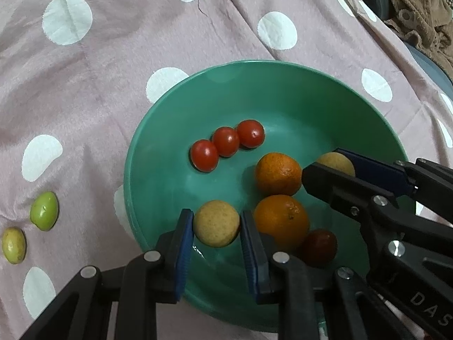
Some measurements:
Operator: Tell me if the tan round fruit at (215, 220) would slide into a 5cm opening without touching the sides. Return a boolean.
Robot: True
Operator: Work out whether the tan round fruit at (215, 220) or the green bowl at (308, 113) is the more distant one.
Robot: The green bowl.
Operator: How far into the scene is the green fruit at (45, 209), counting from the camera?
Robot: 16.9cm.
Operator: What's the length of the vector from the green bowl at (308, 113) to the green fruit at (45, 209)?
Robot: 30.0cm.
